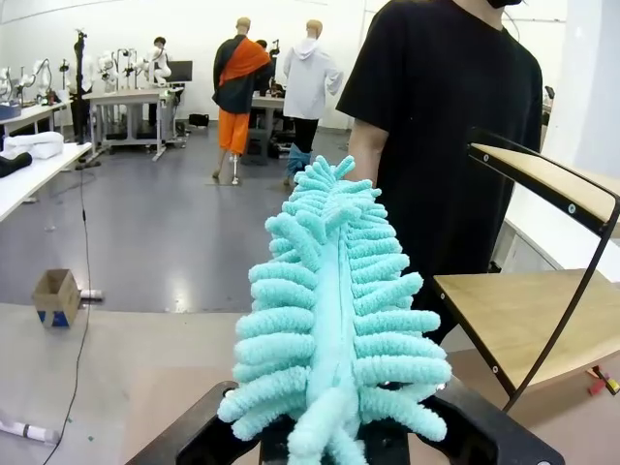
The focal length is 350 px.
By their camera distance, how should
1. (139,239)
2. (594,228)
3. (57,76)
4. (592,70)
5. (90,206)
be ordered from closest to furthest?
(594,228), (592,70), (139,239), (90,206), (57,76)

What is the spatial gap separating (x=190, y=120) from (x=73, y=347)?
498.8 centimetres

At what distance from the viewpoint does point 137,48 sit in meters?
4.30

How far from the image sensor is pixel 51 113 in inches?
115.30

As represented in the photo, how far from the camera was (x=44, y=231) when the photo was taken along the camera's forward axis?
2306mm

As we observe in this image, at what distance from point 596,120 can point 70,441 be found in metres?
2.94

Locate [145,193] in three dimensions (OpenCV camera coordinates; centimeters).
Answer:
(-169.4, -56.6, 314.5)

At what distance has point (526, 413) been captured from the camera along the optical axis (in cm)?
43.6

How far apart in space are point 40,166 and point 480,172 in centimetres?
155.0

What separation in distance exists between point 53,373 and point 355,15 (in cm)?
626.3

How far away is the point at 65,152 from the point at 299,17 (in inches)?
194.42

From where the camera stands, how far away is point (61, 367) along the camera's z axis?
129.1 centimetres

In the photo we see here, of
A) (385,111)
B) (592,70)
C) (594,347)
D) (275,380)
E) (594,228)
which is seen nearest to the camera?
(275,380)

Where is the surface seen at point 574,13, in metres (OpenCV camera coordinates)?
(1.407, -1.298, 1.193)

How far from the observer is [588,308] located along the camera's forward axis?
0.41m

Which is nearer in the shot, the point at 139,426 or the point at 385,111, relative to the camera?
the point at 139,426

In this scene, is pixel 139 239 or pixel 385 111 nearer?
pixel 385 111

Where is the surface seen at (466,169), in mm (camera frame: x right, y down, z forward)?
(277, -152, 599)

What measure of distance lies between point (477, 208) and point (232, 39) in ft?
10.19

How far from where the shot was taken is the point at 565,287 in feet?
1.50

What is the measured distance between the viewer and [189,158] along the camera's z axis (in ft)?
13.73

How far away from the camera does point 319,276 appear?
0.12 m
